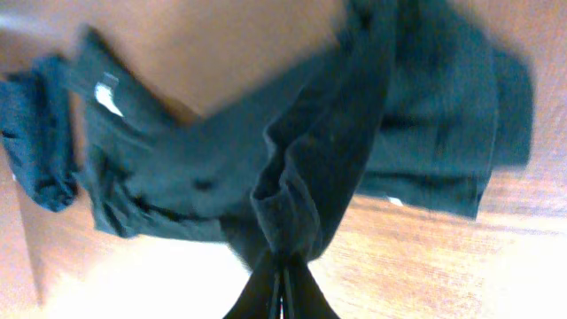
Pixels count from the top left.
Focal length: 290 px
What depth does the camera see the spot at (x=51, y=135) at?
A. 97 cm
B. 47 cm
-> B
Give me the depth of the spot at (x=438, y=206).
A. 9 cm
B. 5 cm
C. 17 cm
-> C
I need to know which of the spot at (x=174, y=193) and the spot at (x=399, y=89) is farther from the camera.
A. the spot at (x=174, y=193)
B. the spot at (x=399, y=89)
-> A
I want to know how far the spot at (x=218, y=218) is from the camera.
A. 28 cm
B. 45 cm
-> A
